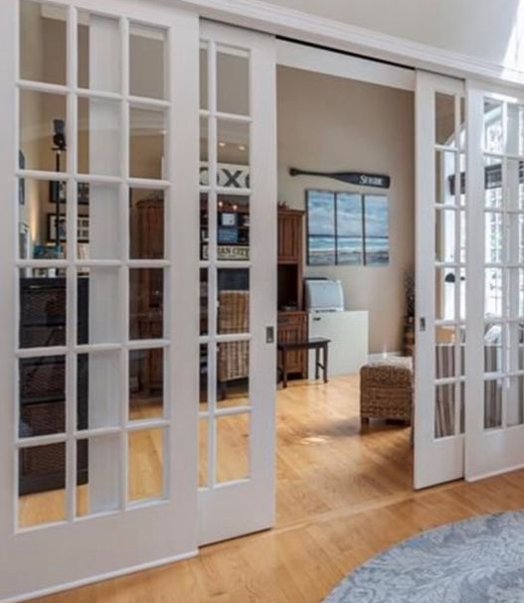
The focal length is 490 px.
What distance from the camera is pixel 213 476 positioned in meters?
2.23

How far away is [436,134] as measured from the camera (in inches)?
101

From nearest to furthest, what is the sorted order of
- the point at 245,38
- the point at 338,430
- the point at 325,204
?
the point at 245,38, the point at 338,430, the point at 325,204

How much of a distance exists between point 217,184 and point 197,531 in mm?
1501

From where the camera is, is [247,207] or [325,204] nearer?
[247,207]

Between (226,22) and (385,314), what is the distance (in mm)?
4635

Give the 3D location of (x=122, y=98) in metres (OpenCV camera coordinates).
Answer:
(-0.55, -0.81, 1.91)

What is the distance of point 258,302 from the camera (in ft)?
7.40

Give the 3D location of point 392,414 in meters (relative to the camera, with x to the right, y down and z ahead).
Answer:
(0.99, 0.85, 3.72)

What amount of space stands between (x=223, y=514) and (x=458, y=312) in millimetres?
1624

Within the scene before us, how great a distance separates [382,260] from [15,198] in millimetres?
4961

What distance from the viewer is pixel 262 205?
2212 millimetres

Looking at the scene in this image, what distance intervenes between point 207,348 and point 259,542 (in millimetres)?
900

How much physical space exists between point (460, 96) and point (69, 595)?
297cm

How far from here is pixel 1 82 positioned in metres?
1.74

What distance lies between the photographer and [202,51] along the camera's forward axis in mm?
2069

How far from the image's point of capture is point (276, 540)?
2.28 metres

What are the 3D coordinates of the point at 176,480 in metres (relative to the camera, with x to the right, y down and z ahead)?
(-0.35, 0.74, 2.12)

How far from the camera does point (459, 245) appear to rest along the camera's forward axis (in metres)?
2.69

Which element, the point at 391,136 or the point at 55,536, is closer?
the point at 55,536

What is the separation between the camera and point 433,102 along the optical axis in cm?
254

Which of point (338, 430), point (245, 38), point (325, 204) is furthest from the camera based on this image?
point (325, 204)
